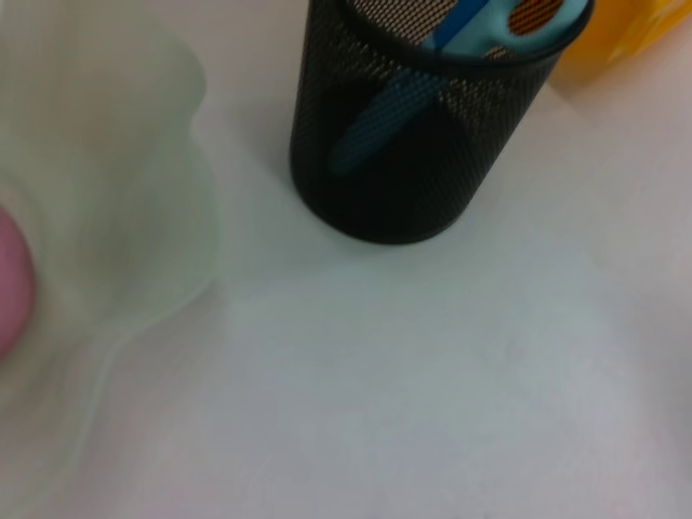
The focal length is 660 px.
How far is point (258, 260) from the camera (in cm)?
25.6
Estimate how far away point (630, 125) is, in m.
0.317
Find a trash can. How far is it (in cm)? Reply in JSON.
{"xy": [642, 32], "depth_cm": 27.3}
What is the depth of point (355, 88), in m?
0.208
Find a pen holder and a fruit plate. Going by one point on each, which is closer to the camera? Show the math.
Pen holder: pixel (400, 152), depth ≈ 22.5 cm
Fruit plate: pixel (150, 216), depth ≈ 25.4 cm
Depths: 22.5 < 25.4
Answer: pen holder
